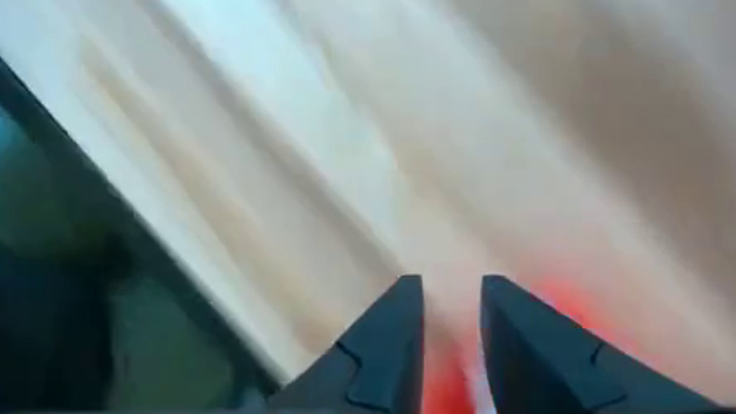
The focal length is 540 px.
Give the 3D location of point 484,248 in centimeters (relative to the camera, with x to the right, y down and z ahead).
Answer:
(4.9, 1.7, 22.0)

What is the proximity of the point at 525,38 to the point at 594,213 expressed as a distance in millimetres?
71

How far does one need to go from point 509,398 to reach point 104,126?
0.857 feet

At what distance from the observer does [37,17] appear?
0.28 metres

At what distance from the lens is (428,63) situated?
208 mm

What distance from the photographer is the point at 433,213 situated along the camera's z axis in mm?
225

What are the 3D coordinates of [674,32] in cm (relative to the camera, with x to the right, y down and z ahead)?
(10.3, -5.9, 17.2)

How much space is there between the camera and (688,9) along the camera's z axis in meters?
0.17

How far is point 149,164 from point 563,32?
0.21 m

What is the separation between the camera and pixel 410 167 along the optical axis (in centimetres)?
22.3

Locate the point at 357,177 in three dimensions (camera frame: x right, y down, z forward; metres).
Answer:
(-0.004, -0.013, 0.234)

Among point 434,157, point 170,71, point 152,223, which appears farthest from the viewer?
point 152,223

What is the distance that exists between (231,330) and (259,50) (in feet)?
0.47

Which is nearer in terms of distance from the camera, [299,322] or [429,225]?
[429,225]

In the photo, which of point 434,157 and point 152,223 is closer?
point 434,157

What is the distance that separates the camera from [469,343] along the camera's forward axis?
0.23 m

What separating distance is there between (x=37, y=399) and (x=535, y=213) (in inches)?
13.35

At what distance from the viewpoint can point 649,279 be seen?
0.20 meters

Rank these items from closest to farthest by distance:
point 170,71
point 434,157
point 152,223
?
point 434,157 → point 170,71 → point 152,223

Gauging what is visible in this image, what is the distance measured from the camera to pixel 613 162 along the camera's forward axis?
0.19 m

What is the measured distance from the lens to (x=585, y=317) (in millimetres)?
211

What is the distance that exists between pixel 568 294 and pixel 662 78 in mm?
89

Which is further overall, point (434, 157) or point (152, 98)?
point (152, 98)
